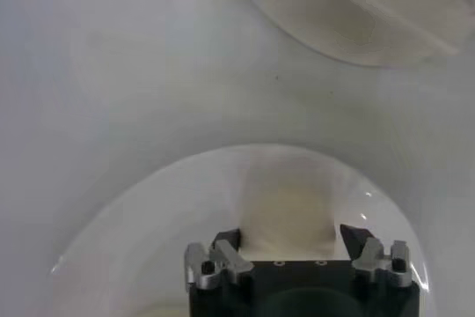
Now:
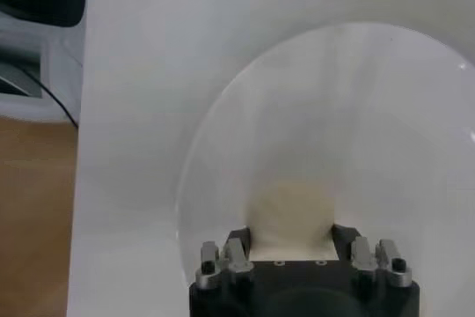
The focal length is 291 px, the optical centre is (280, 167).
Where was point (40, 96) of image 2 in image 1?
out of view
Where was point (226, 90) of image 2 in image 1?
[100, 212]
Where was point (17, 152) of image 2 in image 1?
out of view
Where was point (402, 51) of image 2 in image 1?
[306, 171]
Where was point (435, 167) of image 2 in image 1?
hidden
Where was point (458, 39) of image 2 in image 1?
[372, 150]
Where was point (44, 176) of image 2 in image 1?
out of view
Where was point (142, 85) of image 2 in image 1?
[9, 192]
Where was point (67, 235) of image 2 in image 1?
out of view
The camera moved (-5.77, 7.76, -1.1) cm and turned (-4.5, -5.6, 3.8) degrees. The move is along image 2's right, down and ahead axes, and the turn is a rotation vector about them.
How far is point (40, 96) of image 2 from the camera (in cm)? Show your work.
In image 1: out of view, so can't triangulate
Depth by eye ≈ 68.6 cm
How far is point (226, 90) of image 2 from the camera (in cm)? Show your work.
In image 1: (100, 212)
Lens distortion: small
With the camera's turn undone = (100, 212) rotated by (4.5, 5.6, -3.8) degrees = (141, 197)
Disparity in y = 197 - 90 = 107 px
Pixels from centre = 197 - 167 = 30 px
Depth = (focal length * move down - pixels from centre * move ahead) / disparity = (291 * 7.76 - 30 * (-1.1)) / 107 = (2258.16 - (-33)) / 107 = 2291.16 / 107 = 21.4 cm
